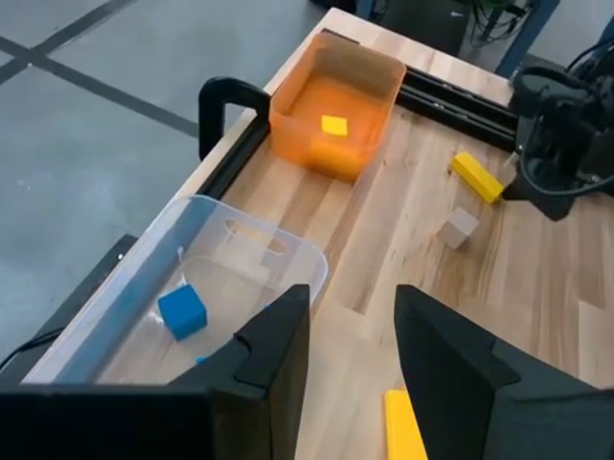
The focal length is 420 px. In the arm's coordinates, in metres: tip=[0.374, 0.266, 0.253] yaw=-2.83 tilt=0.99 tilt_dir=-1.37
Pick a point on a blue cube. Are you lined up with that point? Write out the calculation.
Blue cube: at (181, 311)
Where the gripper would land if it went straight down: (276, 457)
Error right in the image ~ -0.086 m
Error up in the image ~ 0.096 m
Image right, in the arm's axes = (cos(yaw), sin(yaw)) = (cos(-2.83), sin(-2.83)) = (-0.952, -0.307)
Image up, in the arm's axes = (-sin(yaw), cos(yaw)) = (0.307, -0.952)
Move = error right * image right + error up * image up = -0.086 * (-0.952, -0.307) + 0.096 * (0.307, -0.952) = (0.111, -0.065) m
Goal = tip + move = (0.374, 0.266) + (0.111, -0.065) = (0.485, 0.201) m
Distance to move = sqrt(0.111**2 + (-0.065)**2) = 0.129 m
Lined up (within 0.02 m)? 0.129 >= 0.02, so no
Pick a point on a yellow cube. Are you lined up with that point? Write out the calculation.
Yellow cube: at (334, 127)
Where the gripper would land if it went straight down: (276, 457)
Error right in the image ~ 0.042 m
Error up in the image ~ 0.348 m
Image right, in the arm's axes = (cos(yaw), sin(yaw)) = (cos(-2.83), sin(-2.83)) = (-0.952, -0.307)
Image up, in the arm's axes = (-sin(yaw), cos(yaw)) = (0.307, -0.952)
Move = error right * image right + error up * image up = 0.042 * (-0.952, -0.307) + 0.348 * (0.307, -0.952) = (0.067, -0.344) m
Goal = tip + move = (0.374, 0.266) + (0.067, -0.344) = (0.441, -0.078) m
Distance to move = sqrt(0.067**2 + (-0.344)**2) = 0.350 m
Lined up (within 0.02 m)? 0.350 >= 0.02, so no
